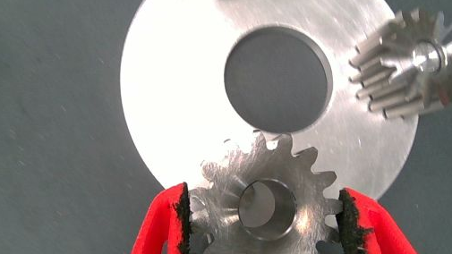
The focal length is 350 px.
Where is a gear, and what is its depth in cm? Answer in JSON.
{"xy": [269, 247], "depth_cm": 8.8}
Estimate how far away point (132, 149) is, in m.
0.146
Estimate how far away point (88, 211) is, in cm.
13.9
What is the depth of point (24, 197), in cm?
13.7
